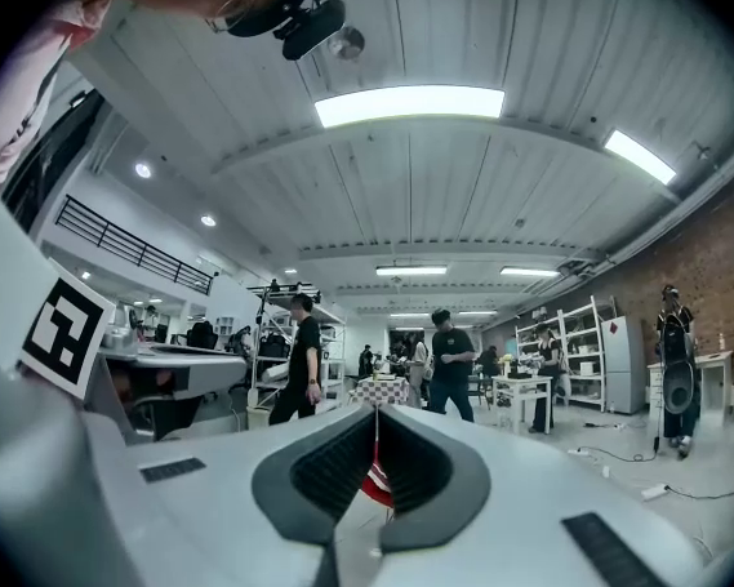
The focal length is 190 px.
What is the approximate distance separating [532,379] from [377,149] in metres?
3.217

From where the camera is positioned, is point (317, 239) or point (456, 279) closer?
point (317, 239)

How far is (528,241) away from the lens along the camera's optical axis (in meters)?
2.620

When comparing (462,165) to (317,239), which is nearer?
(462,165)

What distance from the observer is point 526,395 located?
1.844 metres

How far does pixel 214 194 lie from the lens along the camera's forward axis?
2.071m

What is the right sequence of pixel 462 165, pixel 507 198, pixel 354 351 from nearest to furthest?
1. pixel 462 165
2. pixel 507 198
3. pixel 354 351

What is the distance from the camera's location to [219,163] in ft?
5.299

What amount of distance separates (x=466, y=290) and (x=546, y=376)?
2.739 m

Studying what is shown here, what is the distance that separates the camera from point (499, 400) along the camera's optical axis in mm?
3508

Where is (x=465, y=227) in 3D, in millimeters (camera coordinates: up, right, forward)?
(982, 1426, 2587)

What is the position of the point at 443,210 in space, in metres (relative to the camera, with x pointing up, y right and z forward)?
(1.093, 0.984, 2.339)

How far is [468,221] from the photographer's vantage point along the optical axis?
8.034 feet

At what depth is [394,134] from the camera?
4.851ft

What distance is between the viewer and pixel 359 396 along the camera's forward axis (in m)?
2.569

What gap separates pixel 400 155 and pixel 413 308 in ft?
13.110

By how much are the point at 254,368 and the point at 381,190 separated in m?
2.776

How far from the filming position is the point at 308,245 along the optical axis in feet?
10.851

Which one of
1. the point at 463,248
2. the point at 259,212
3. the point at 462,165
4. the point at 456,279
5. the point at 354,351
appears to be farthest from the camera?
the point at 354,351

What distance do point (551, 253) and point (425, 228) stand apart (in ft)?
7.645

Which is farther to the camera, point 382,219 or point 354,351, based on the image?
point 354,351

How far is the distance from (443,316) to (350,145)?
6.799 feet

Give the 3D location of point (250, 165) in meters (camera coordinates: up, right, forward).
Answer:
(1.245, -1.127, 1.557)
